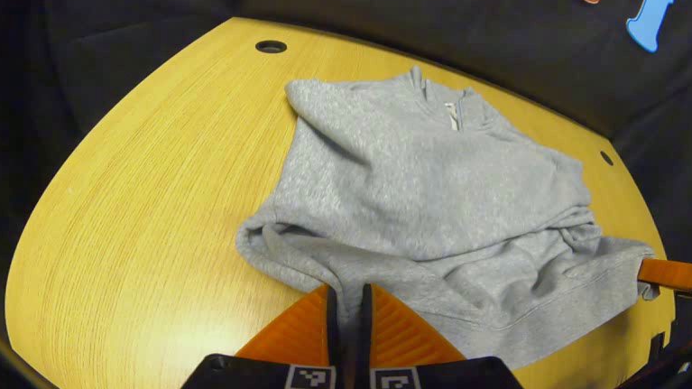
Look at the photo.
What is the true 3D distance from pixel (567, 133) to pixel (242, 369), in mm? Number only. 708
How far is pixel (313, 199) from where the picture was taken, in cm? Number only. 24
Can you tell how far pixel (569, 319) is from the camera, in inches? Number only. 7
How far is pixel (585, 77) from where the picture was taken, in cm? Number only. 39
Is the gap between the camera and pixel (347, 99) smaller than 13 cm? no
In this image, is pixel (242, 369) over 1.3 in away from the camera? yes
